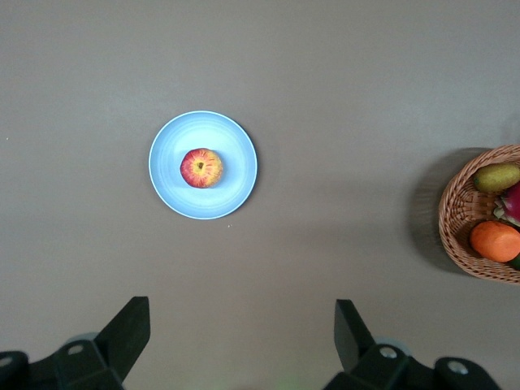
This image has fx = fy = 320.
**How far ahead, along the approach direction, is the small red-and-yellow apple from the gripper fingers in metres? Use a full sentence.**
The approach-axis offset between the TCP and the small red-and-yellow apple is 0.382 m.

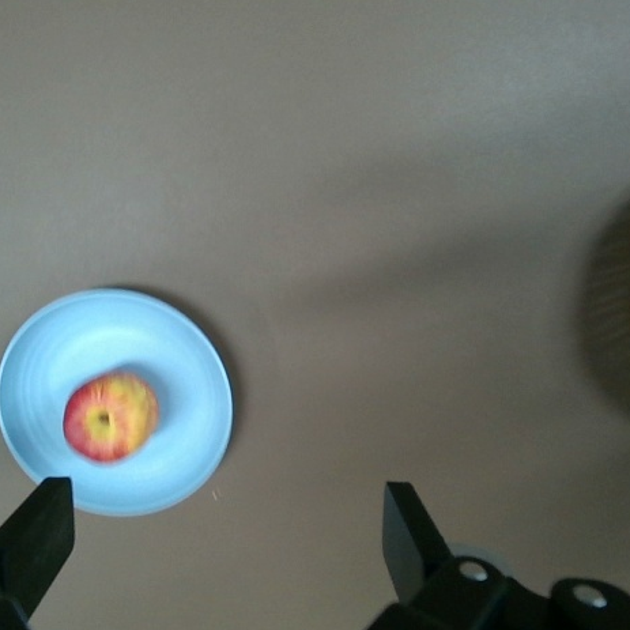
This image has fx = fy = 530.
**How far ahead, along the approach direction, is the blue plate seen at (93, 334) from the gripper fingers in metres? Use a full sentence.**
The approach-axis offset between the TCP and the blue plate is 0.284 m.

